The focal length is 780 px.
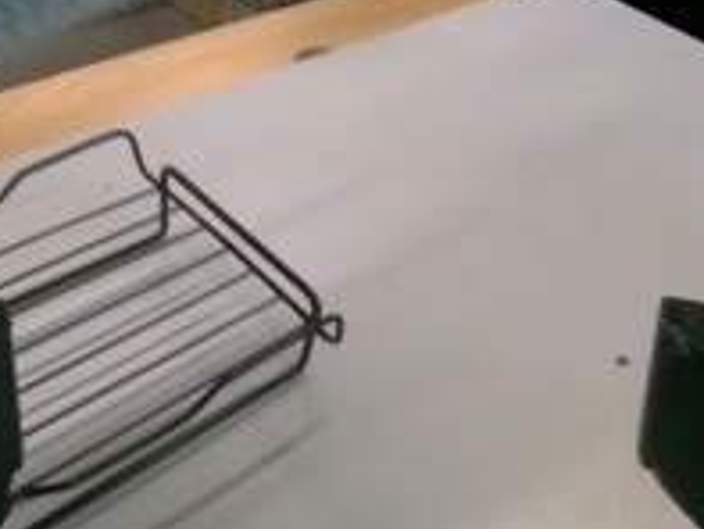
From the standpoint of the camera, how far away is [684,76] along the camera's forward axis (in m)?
0.598

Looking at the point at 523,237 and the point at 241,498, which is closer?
the point at 241,498

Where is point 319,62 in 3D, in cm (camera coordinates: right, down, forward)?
(-2.4, -14.0, 54.5)

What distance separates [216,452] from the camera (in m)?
0.303

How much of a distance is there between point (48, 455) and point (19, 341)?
63 millimetres

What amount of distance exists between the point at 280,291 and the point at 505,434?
0.378 ft

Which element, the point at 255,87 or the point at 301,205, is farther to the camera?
the point at 255,87

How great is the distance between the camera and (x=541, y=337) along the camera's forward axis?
0.381 metres

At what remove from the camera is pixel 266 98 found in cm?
49.9

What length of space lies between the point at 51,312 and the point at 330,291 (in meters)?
0.133

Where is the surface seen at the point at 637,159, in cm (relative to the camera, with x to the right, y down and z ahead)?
(17.3, -6.4, 50.8)

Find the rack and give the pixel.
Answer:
(26, 309)

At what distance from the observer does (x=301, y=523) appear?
288mm

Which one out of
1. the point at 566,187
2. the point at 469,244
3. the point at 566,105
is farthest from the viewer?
the point at 566,105

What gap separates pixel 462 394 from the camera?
347 mm

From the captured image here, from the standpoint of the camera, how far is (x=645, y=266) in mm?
433

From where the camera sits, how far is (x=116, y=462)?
29.1 centimetres

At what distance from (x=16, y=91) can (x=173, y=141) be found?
0.426 ft
